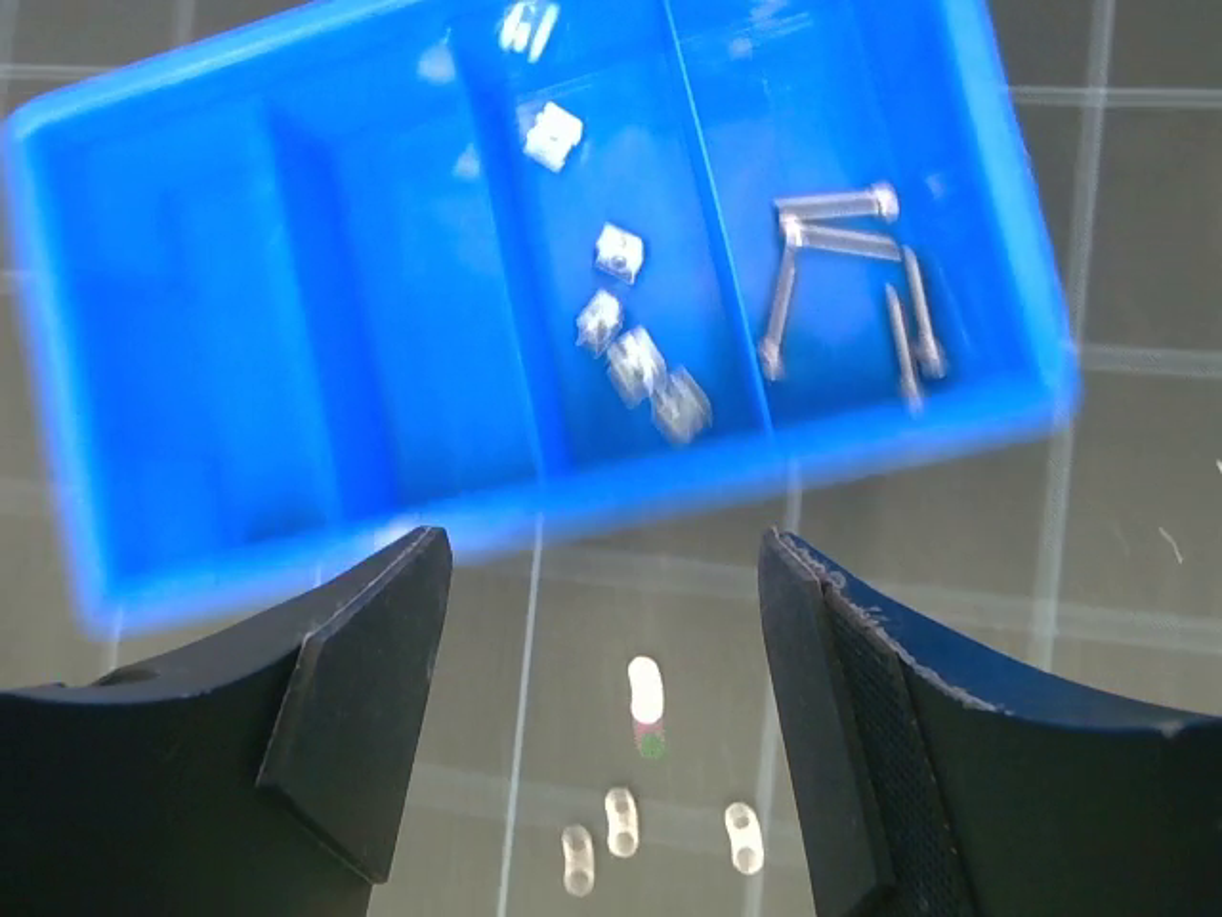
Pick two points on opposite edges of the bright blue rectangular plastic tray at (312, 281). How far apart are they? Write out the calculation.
True size ≈ 34.8 cm
Edge pixels: (36, 359), (1023, 144)
Size in the image = sqrt((1023 - 36)^2 + (359 - 144)^2) = 1010 px
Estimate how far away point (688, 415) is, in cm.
31.4
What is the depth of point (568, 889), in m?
0.328
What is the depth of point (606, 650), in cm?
32.7
